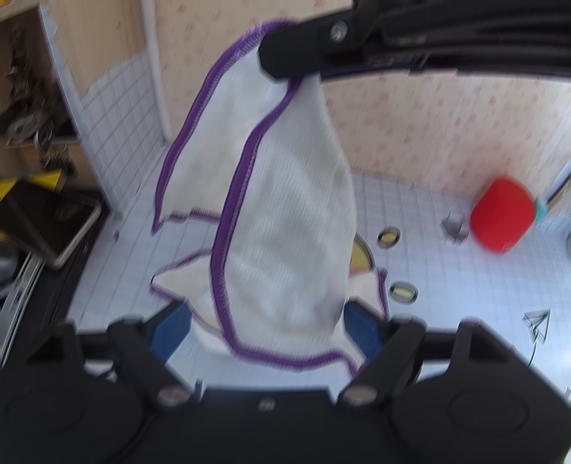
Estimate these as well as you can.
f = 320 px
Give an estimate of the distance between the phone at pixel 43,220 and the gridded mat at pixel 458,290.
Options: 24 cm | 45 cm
45 cm
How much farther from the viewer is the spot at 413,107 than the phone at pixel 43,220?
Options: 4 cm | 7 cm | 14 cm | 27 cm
7 cm
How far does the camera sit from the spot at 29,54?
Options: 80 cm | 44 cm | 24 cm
24 cm
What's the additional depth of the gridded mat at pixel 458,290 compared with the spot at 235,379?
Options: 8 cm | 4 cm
8 cm
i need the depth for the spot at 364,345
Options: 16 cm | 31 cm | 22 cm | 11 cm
11 cm
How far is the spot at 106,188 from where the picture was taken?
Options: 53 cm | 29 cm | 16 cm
29 cm
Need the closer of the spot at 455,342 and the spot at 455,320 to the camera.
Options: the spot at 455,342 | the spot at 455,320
the spot at 455,342
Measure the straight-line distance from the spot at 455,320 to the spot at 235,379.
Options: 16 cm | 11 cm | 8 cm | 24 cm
24 cm
